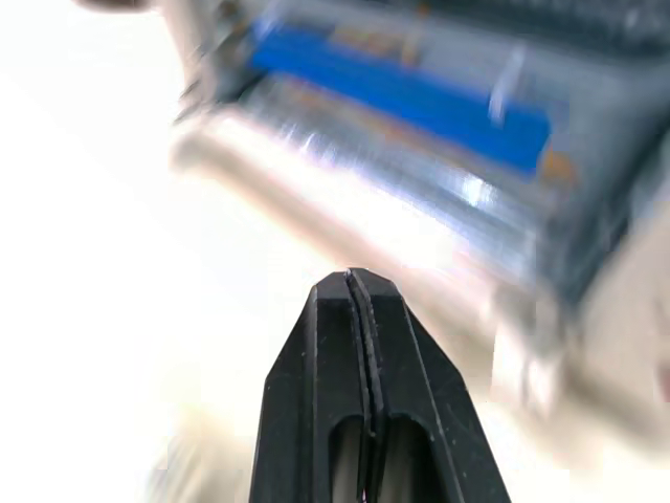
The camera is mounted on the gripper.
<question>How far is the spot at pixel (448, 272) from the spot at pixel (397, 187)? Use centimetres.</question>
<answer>It comes to 5.2 centimetres.</answer>
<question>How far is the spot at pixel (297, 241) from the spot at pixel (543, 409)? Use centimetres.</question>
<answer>It comes to 13.2 centimetres.</answer>
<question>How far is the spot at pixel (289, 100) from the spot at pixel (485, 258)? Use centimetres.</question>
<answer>It comes to 15.9 centimetres.</answer>
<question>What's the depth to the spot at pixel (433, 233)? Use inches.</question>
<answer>About 7.2 inches from the camera.</answer>
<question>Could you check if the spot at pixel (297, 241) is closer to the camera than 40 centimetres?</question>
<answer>Yes</answer>
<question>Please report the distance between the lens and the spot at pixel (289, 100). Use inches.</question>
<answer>It's roughly 10.2 inches from the lens.</answer>
